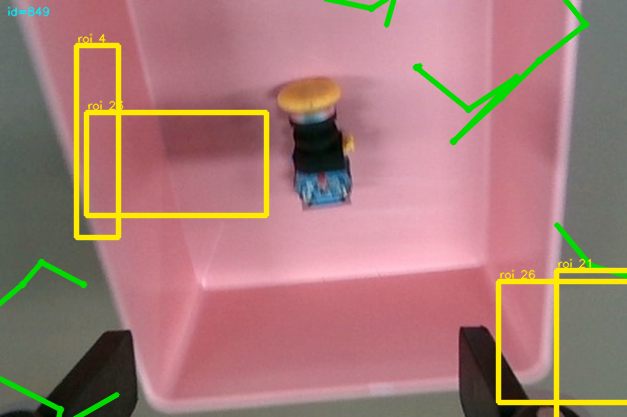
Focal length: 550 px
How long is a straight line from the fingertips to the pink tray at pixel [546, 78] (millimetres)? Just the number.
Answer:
175
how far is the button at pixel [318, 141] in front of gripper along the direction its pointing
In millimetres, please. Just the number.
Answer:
179
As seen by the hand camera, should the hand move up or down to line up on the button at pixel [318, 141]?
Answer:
up
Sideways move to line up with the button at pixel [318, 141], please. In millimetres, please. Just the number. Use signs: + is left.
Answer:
-3
